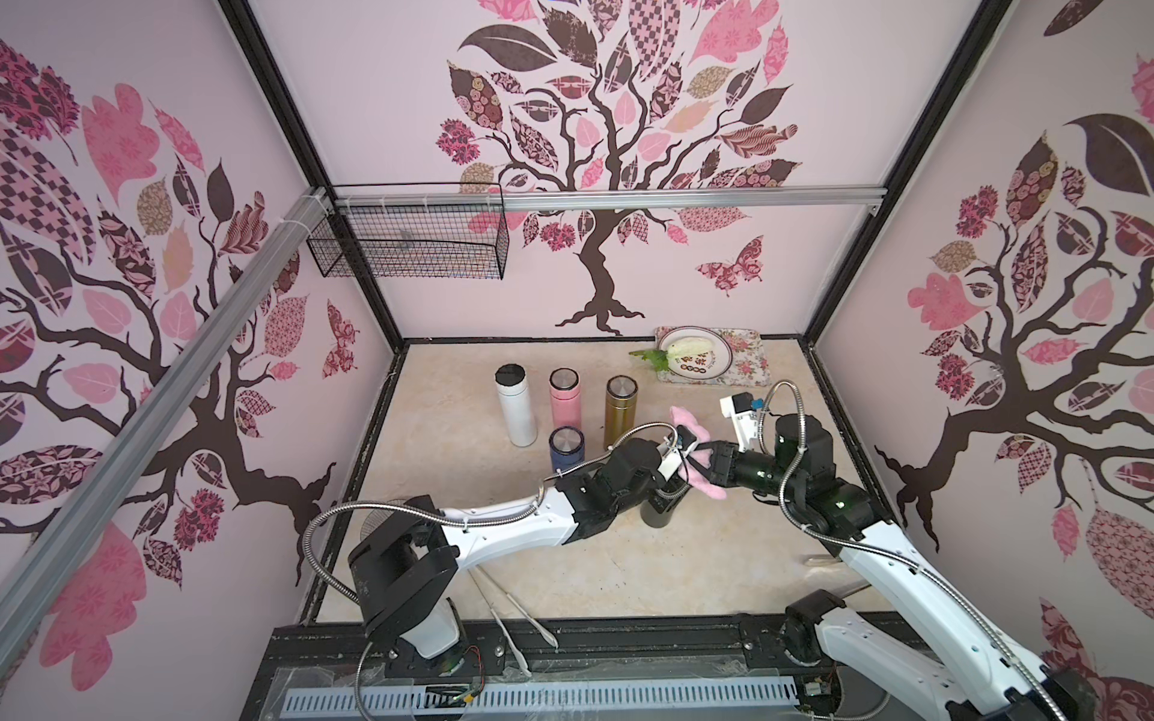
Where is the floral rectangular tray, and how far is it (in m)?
(748, 366), 1.175 m
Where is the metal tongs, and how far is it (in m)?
(544, 634), 0.746 m
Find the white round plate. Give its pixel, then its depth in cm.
(722, 349), 118.5 cm
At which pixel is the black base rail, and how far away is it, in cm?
(298, 656), 75.9 cm
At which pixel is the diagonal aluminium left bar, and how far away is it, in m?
(211, 347), 0.616 m
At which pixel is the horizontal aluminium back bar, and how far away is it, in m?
(347, 200), 0.917 m
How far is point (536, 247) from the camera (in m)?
1.061
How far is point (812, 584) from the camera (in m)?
0.822
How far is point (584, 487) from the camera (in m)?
0.615
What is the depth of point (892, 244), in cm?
100.7
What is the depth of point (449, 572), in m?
0.430
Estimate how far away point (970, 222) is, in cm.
76.6
